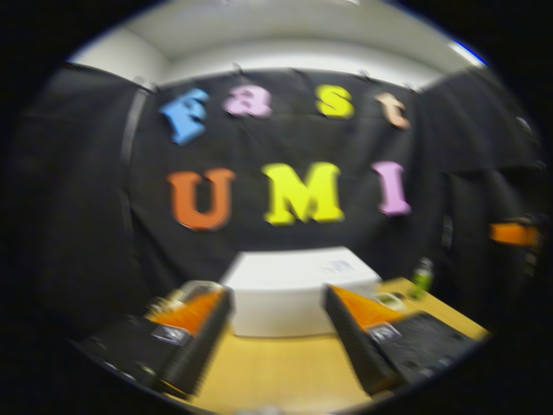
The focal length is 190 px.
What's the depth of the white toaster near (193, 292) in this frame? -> about 45.5 cm
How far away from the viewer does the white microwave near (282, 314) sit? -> about 37.5 cm
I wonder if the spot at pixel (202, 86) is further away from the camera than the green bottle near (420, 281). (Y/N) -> Y
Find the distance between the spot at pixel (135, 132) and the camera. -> about 66.9 cm
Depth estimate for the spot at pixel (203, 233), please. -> about 74.6 cm
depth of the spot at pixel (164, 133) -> about 73.7 cm
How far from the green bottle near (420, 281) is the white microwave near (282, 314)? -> about 49.3 cm
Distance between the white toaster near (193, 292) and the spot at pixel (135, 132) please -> about 90.3 cm
